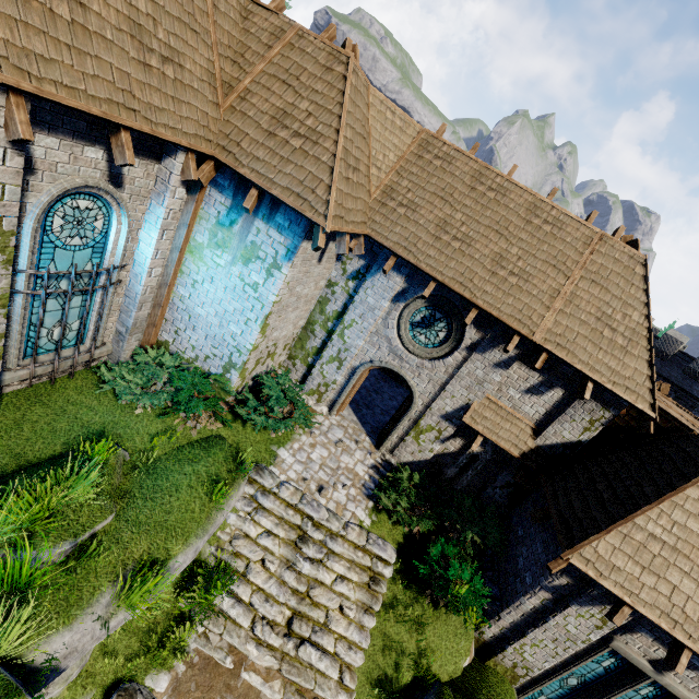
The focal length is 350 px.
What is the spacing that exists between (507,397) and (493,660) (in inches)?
269

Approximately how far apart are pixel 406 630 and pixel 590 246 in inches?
440

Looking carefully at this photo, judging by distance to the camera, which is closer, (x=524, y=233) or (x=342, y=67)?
(x=342, y=67)

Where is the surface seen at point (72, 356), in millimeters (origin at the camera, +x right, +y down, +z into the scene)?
(-6220, 159, 7852)

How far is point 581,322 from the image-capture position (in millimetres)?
9266

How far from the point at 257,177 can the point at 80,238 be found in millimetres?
3623

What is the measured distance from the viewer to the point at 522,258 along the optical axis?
963cm

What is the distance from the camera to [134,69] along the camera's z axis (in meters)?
5.69

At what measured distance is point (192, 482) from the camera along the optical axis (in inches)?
308

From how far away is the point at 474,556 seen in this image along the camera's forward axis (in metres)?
9.86

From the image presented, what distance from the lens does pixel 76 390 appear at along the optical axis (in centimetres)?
812

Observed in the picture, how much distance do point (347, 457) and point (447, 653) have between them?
545 centimetres

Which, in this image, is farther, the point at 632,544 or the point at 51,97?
the point at 632,544

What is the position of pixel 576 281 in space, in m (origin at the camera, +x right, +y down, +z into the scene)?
(6.13, -1.85, 9.45)

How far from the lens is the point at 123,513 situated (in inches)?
261

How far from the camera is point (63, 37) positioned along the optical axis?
469 cm

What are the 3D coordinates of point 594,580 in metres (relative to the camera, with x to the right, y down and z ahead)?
(5.45, 5.14, 7.77)

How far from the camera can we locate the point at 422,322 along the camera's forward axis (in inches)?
420

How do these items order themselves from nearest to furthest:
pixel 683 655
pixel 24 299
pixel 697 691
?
1. pixel 24 299
2. pixel 683 655
3. pixel 697 691

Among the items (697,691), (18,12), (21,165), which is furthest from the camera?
(697,691)

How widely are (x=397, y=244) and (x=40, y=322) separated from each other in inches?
324

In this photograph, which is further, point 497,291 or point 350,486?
point 350,486

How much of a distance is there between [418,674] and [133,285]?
37.3 ft
